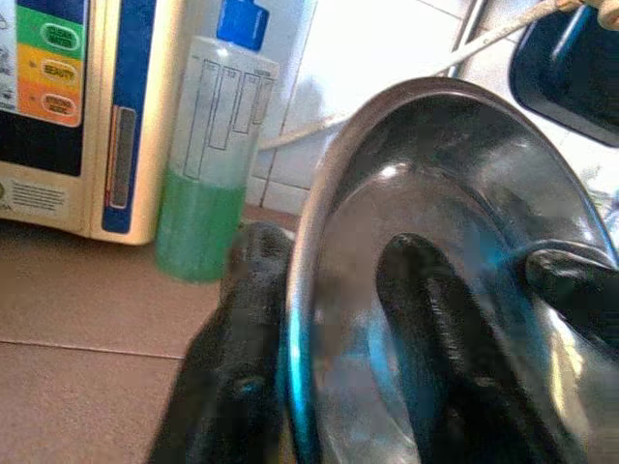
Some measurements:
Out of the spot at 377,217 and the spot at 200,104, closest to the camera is the spot at 377,217.
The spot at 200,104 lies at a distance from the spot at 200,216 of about 3.0in.
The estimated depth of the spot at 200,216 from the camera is 10.9in.
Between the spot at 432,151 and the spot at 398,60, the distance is 13.5in.
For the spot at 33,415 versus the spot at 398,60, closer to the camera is the spot at 33,415.
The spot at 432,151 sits 5.8in from the camera.
